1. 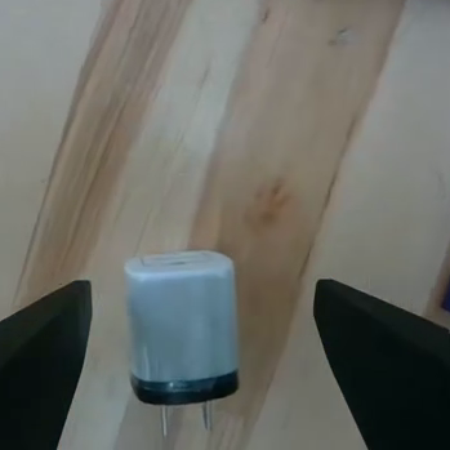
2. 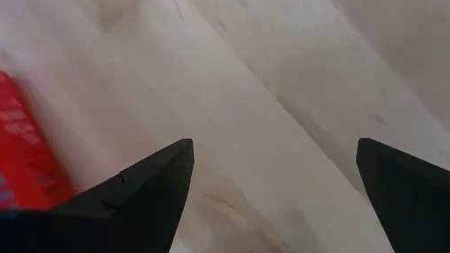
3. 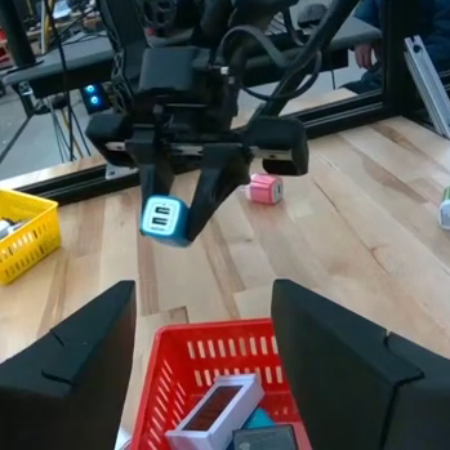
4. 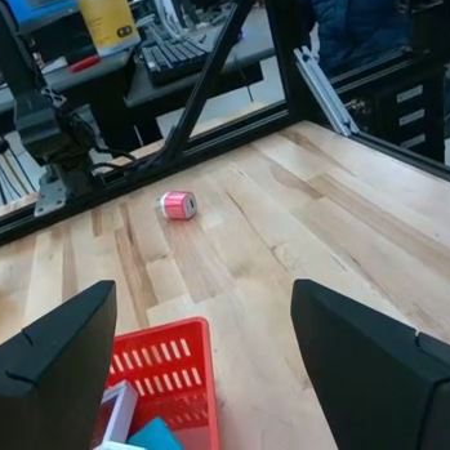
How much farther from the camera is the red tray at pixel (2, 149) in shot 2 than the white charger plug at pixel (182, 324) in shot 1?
0.8 inches.

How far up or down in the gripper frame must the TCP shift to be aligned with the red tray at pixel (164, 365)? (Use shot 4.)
Down by 5.4 inches.

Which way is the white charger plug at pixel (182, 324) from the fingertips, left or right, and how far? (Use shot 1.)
Left by 0.3 inches.

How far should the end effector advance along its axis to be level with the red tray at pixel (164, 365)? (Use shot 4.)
About 5.6 inches.

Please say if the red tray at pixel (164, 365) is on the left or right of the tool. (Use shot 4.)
Left.

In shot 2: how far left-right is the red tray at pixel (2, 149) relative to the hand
Left by 4.6 inches.

